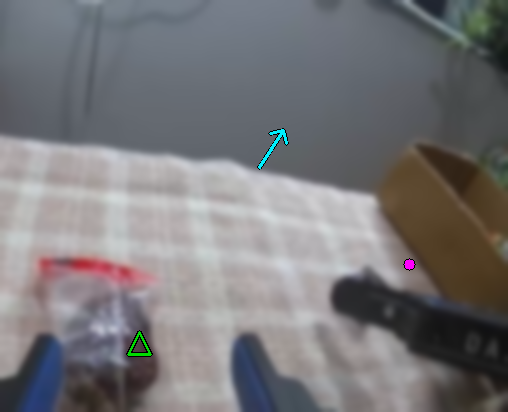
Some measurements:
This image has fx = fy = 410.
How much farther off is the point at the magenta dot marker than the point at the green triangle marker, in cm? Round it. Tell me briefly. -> Approximately 17 centimetres.
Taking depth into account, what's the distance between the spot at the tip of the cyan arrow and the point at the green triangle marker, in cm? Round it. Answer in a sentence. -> The distance is about 66 centimetres.
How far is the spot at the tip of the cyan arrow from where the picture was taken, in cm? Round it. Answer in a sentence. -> The depth is 75 centimetres.
